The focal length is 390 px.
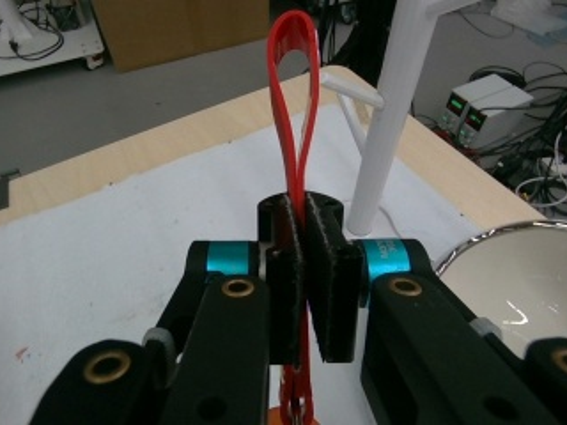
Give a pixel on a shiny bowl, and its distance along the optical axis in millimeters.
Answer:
(543,273), 226 millimeters

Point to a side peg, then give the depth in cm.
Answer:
[353,91], 20.0 cm

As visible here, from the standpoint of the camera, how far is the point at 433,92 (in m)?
1.59

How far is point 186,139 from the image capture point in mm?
435

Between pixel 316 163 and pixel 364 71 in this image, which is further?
pixel 364 71

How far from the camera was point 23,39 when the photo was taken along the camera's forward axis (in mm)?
1652

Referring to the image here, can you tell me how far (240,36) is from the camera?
179.1cm

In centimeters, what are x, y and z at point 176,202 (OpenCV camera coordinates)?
(-10.0, -0.9, 35.2)

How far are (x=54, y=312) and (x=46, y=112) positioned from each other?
4.924 ft

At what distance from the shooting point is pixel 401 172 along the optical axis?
1.240 ft

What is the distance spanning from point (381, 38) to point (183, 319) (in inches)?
49.51

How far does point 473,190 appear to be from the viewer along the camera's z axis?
1.220 ft

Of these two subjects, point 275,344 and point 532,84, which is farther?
point 532,84

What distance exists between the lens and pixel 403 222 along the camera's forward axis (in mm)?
335

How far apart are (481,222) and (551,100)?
1.53m

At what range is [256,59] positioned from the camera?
1.73 m

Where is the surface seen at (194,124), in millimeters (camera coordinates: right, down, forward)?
(-107, -104, 451)

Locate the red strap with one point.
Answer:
(295,98)

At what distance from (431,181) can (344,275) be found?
328mm

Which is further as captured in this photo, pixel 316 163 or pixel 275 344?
pixel 316 163
